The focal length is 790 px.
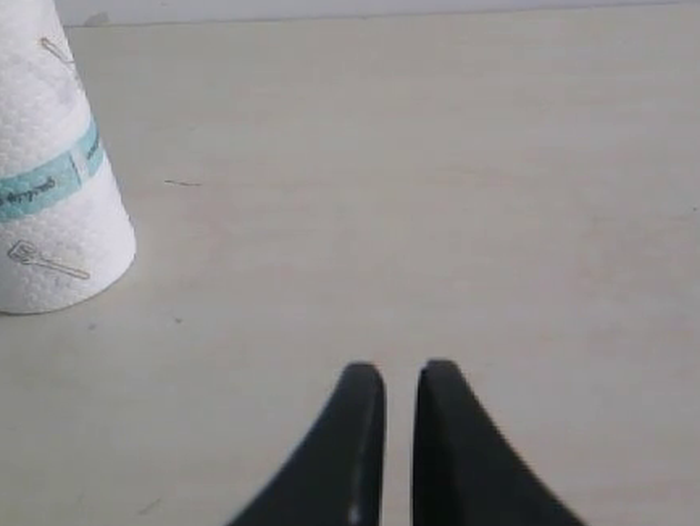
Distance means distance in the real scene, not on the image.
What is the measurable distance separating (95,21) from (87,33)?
0.015m

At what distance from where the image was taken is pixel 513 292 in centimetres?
37.9

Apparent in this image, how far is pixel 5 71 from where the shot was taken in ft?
1.070

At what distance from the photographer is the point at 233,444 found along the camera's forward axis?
0.326 meters

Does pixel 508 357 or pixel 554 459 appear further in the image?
pixel 508 357

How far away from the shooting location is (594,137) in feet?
1.584

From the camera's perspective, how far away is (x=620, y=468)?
0.301 metres

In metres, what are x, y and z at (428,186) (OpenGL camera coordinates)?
(0.045, 0.044, -0.456)

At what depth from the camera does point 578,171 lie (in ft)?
1.491

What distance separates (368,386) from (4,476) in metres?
0.264

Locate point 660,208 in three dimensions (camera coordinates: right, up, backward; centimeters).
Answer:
(16.8, 2.9, -42.1)

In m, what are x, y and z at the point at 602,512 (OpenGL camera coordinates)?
(0.091, -0.089, -0.288)

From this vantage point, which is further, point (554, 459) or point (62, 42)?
point (62, 42)

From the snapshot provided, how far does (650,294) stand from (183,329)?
0.220 m

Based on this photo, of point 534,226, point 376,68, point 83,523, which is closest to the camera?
point 83,523

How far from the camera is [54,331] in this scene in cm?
38.8

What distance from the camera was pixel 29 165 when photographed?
351 mm

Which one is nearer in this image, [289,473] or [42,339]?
[289,473]

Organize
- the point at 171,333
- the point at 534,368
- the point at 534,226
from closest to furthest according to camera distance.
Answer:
the point at 534,368 → the point at 171,333 → the point at 534,226

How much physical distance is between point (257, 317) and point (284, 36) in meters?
0.330

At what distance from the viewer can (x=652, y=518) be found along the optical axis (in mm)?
284

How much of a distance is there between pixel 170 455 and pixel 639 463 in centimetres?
18.1

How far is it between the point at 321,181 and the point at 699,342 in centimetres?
22.6
